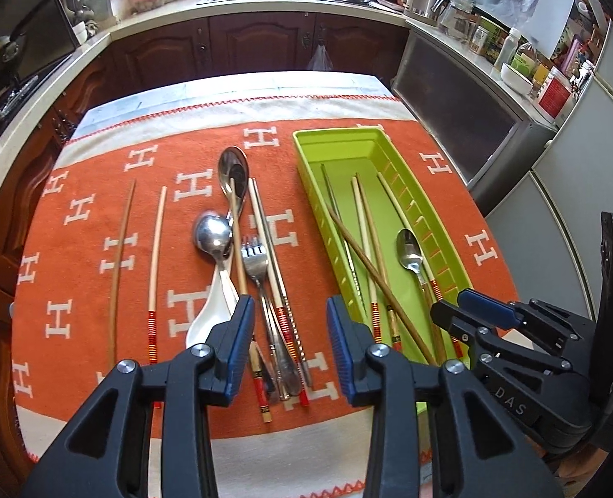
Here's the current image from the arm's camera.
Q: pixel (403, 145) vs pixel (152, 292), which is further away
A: Pixel (403, 145)
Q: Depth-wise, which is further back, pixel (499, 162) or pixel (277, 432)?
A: Pixel (499, 162)
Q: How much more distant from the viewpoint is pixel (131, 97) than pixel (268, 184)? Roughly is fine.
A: Roughly 8 cm
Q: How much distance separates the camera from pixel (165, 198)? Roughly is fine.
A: Roughly 26 cm
